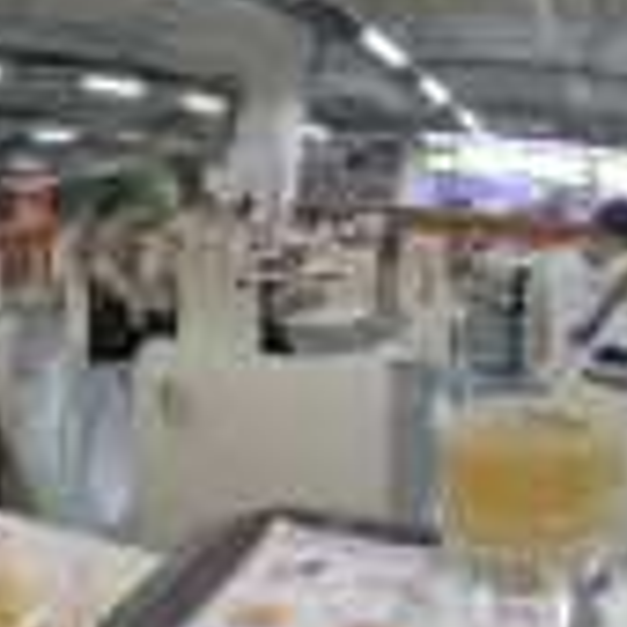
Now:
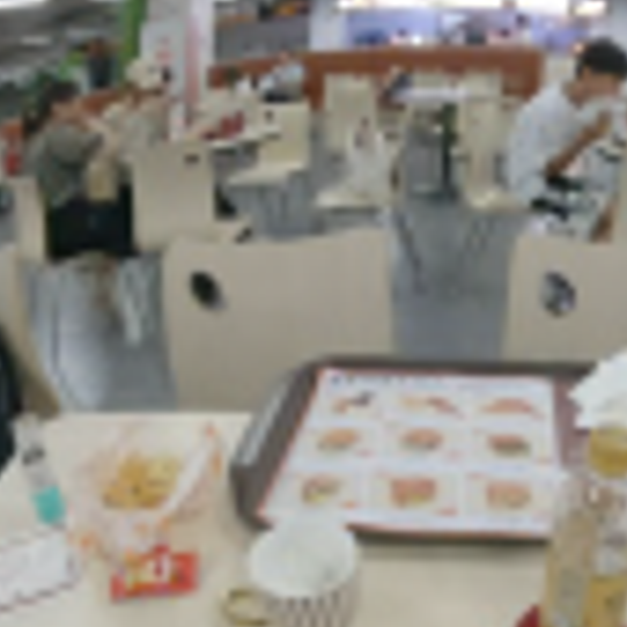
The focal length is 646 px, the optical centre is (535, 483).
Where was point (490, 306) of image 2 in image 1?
hidden
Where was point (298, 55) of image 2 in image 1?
[381, 206]
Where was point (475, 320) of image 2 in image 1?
hidden
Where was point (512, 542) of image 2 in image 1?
out of view
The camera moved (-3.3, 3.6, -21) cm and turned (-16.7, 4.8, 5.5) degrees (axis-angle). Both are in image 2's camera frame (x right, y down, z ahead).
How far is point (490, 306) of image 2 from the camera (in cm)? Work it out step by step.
Same point in image 1: hidden, so can't triangulate
Depth ~ 290.4 cm
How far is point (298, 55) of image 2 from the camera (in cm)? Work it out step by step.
Same point in image 1: (381, 206)
Lens distortion: too large to triangulate
Depth ~ 528.8 cm
